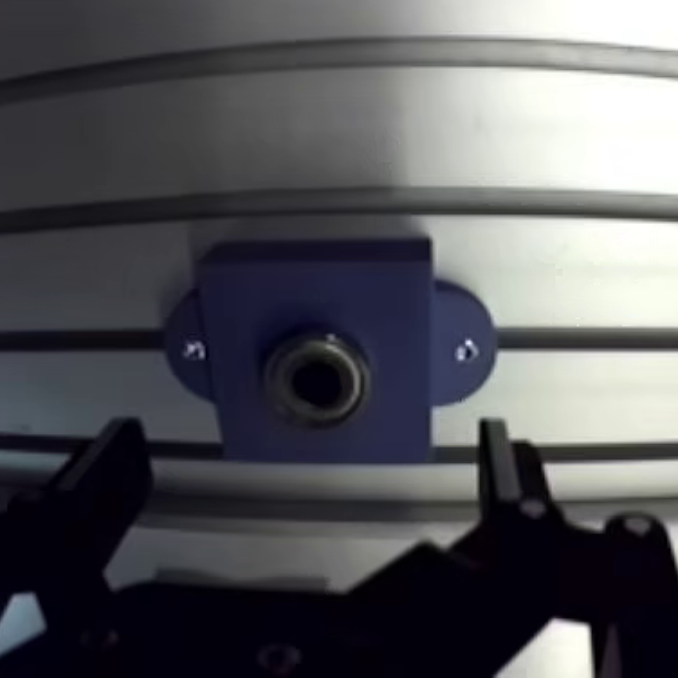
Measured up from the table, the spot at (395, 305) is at 2.4 centimetres.
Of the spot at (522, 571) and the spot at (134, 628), the spot at (522, 571) is lower.
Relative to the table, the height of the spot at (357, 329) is 2.4 centimetres.
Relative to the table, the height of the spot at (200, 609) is 15.9 centimetres.
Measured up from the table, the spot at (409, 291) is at 2.4 centimetres.
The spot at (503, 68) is 0.0 centimetres above the table.
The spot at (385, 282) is 2.4 centimetres above the table.
